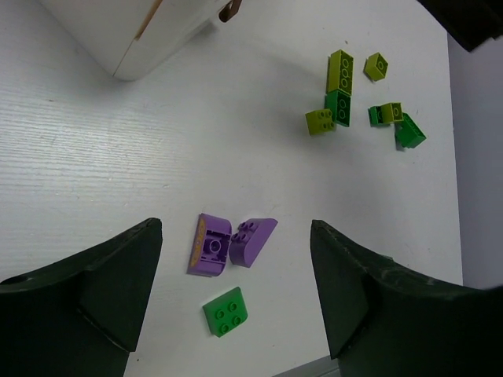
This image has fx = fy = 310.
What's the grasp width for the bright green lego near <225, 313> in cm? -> 4.3
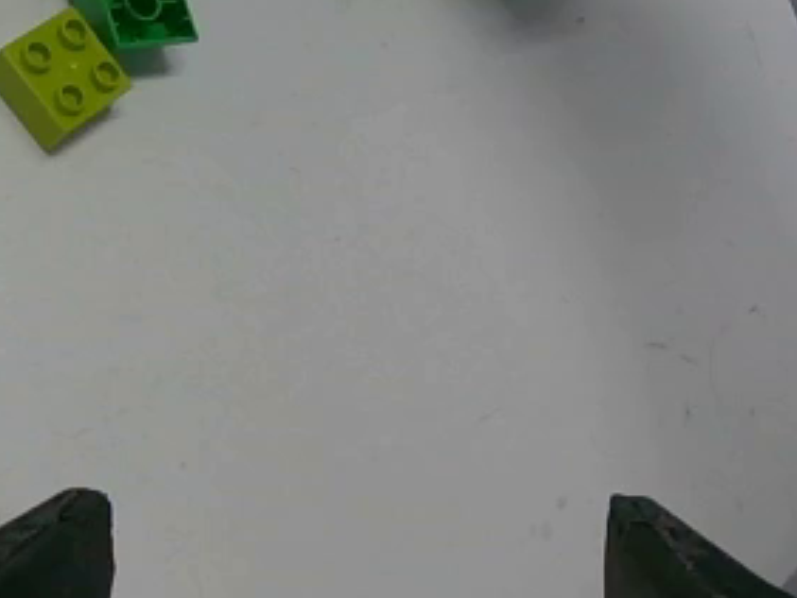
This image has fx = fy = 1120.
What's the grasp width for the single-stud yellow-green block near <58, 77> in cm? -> 3.5
